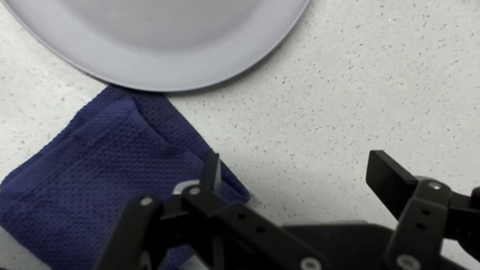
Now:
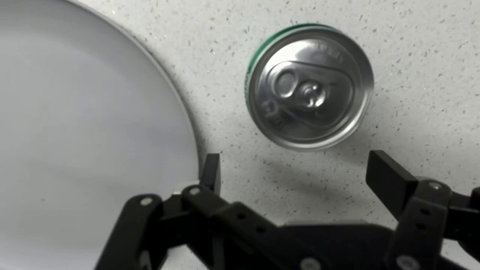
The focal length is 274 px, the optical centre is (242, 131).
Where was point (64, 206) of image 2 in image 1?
out of view
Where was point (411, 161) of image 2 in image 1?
out of view
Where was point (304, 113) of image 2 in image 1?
out of view
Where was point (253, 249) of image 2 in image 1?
on the gripper
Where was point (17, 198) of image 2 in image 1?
out of view
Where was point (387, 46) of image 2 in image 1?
out of view
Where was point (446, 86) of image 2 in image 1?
out of view
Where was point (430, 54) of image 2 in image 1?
out of view
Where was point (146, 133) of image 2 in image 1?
out of view
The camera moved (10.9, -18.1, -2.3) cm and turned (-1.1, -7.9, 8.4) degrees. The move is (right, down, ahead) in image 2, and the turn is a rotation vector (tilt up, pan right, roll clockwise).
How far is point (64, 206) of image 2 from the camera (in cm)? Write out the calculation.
Same point in image 1: out of view, so can't triangulate
Estimated depth ~ 25.0 cm
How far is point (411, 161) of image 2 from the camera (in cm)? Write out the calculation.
Same point in image 1: out of view, so can't triangulate
Estimated depth ~ 24.1 cm
